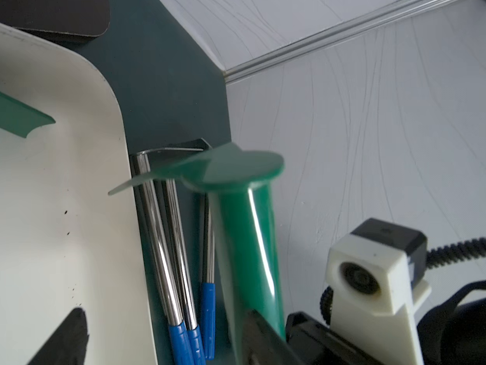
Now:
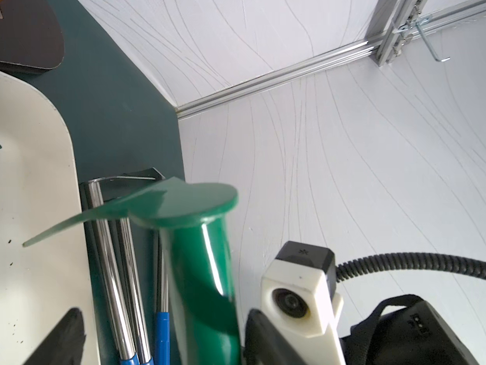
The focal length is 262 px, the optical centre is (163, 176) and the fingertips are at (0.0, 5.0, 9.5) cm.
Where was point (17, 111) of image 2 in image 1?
[68, 84]
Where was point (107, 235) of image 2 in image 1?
[154, 205]
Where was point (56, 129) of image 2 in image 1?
[107, 101]
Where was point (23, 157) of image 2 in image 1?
[76, 130]
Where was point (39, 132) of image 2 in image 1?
[90, 104]
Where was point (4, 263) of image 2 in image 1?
[61, 232]
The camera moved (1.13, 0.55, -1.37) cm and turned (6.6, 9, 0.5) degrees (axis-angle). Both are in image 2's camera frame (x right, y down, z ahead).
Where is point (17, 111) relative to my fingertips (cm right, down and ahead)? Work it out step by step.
Same point in image 1: (68, 84)
Lens distortion: small
Corrected for the turn = (68, 84) rotated by (-6.6, -9, -0.5) degrees = (22, 112)
Shift in x = 22 - 17 = 5 px, too small to triangulate
Depth ≈ 24.0 cm
Right of the camera ≈ -13.5 cm
Down from the camera ≈ -5.5 cm
From the fingertips = (right, down, depth) - fingertips = (-13.5, -5.5, 24.0) - (0.0, 5.0, 9.5) = (-13.5, -10.5, 14.5) cm
Would closing now pinch that exact spot? no
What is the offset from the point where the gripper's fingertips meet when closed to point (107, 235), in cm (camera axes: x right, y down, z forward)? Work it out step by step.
Same point in image 1: (154, 205)
Lens distortion: small
Corrected for the turn = (154, 205) rotated by (-6.6, -9, -0.5) degrees = (112, 237)
Shift in x = 112 - 107 = 5 px, too small to triangulate
Depth ≈ 34.7 cm
Right of the camera ≈ -7.5 cm
Down from the camera ≈ 7.4 cm
From the fingertips = (right, down, depth) - fingertips = (-7.5, 7.4, 34.7) - (0.0, 5.0, 9.5) = (-7.5, 2.4, 25.2) cm
Would closing now pinch that exact spot? no
